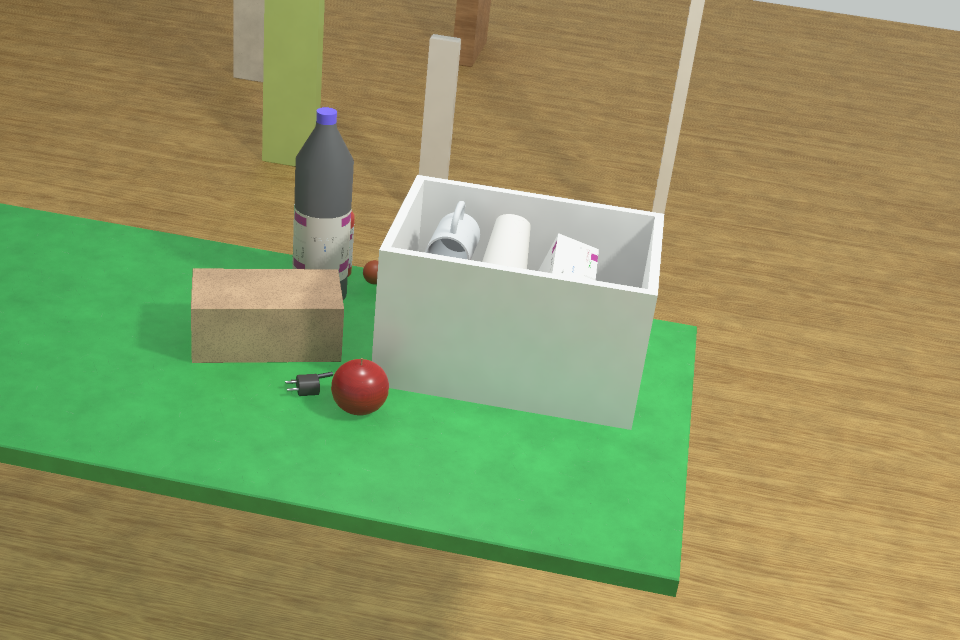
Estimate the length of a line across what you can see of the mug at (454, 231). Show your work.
True size ≈ 6.3 cm
Edge pixels: (439, 224), (477, 243)
Apparent size = sqrt((477 - 439)^2 + (243 - 224)^2) = 42 px
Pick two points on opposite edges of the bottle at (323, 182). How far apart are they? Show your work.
True size ≈ 25.1 cm
Edge pixels: (319, 268), (327, 108)
Apparent size = sqrt((327 - 319)^2 + (268 - 108)^2) = 160 px
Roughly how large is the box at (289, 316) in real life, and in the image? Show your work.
True size ≈ 21.4 cm
Edge pixels: (191, 316), (343, 316)
Apparent size = 343 - 191 = 152 px
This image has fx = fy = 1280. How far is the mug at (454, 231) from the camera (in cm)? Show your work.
Depth = focal length * true size / apparent size = 1280 * 6.3 / 42 = 192.0 cm
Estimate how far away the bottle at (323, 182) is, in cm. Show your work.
Depth = focal length * true size / apparent size = 1280 * 25.1 / 160 = 200.8 cm
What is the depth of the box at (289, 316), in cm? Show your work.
Depth = focal length * true size / apparent size = 1280 * 21.4 / 152 = 180.2 cm
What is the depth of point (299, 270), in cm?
193.4
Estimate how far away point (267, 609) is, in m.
2.31
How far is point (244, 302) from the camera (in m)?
1.84
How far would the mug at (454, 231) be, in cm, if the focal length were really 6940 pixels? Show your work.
Depth = focal length * true size / apparent size = 6940 * 6.3 / 42 = 1041.0 cm
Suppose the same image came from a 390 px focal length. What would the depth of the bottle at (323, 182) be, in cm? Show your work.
Depth = focal length * true size / apparent size = 390 * 25.1 / 160 = 61.2 cm
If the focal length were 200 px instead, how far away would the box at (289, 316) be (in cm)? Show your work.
Depth = focal length * true size / apparent size = 200 * 21.4 / 152 = 28.2 cm
